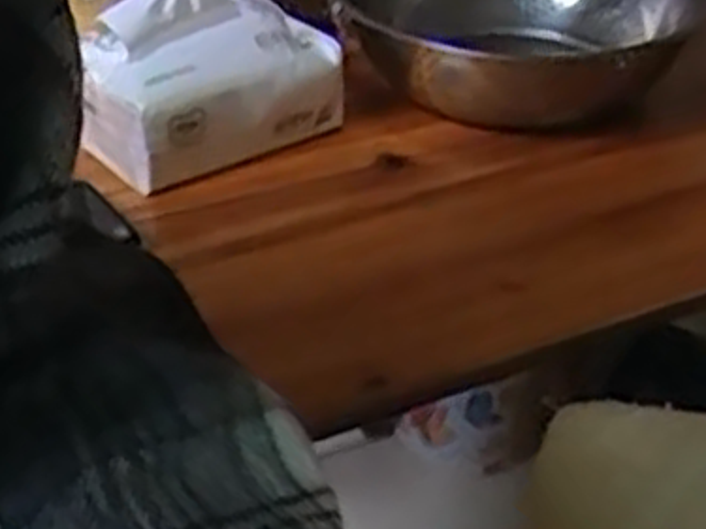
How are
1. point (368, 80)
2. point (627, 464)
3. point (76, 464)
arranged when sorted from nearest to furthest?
point (76, 464)
point (627, 464)
point (368, 80)

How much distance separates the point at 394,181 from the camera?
774mm

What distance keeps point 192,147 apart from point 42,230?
0.463 meters

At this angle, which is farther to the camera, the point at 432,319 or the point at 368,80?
the point at 368,80

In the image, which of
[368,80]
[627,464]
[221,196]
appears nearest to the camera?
[627,464]

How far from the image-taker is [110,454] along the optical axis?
300 millimetres

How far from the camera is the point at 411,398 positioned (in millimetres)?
614

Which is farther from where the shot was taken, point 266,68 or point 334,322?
point 266,68

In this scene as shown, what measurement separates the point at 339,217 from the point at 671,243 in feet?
0.623

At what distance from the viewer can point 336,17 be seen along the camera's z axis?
2.859ft

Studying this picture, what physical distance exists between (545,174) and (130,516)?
0.525m

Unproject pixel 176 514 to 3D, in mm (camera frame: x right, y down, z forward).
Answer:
(-42, 60, 302)

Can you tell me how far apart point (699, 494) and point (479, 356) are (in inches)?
5.16

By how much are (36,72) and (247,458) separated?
4.31 inches

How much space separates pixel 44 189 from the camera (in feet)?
0.976

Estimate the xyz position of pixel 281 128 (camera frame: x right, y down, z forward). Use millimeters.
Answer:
(-44, -83, 787)

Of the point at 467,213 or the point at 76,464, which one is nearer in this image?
the point at 76,464

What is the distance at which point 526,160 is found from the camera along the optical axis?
31.19 inches

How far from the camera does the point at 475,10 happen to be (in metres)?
0.924

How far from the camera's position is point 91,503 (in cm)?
29.2

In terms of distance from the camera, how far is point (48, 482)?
0.988ft

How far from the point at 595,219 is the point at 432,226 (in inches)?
3.76

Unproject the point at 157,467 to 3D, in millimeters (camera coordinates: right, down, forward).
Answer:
(-47, 49, 305)
